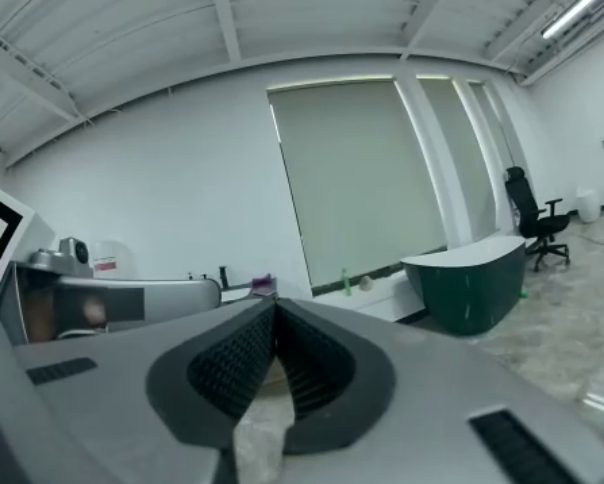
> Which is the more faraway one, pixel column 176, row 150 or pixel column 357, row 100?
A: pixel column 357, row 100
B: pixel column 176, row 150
A: pixel column 357, row 100
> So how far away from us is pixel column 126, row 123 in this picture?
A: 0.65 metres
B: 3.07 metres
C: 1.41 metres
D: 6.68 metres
C: 1.41 metres
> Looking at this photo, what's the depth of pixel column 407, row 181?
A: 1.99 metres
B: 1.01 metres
A: 1.99 metres
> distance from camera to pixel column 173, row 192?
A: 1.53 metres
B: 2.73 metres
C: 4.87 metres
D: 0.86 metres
A: 1.53 metres
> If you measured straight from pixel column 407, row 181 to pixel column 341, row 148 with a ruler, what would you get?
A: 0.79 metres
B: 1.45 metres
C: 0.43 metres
A: 0.79 metres
